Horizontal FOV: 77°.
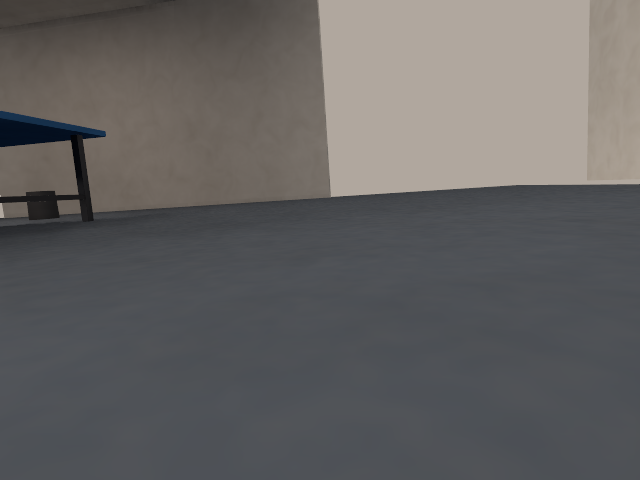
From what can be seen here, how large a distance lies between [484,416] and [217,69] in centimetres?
725.5

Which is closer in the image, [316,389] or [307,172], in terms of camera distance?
[316,389]

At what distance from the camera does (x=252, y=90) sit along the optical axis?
6.566m

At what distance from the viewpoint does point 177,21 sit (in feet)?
21.698

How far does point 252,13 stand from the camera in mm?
6403

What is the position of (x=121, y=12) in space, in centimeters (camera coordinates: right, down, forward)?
(-335.1, -384.1, 674.6)

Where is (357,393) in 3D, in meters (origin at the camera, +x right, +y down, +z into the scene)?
(0.023, 0.094, 0.246)

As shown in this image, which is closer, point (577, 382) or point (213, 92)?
point (577, 382)

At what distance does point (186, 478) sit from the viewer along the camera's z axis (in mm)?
181

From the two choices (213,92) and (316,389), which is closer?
(316,389)

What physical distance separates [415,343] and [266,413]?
138 millimetres

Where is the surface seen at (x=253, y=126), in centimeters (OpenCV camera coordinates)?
(-110.5, -188.7, 664.2)

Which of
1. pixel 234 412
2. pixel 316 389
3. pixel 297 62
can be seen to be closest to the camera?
pixel 234 412

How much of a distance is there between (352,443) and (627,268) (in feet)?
1.626

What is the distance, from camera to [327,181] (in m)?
6.566

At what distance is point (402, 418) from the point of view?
0.216 metres

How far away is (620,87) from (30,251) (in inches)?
263.58

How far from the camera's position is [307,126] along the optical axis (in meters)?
6.500

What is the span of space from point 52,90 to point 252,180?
4.015 m

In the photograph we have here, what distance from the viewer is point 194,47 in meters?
6.626

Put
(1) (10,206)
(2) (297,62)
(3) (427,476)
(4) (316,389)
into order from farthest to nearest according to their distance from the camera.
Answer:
(1) (10,206)
(2) (297,62)
(4) (316,389)
(3) (427,476)

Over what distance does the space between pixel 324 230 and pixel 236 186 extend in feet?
19.110

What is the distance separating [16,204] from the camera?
7.566 meters
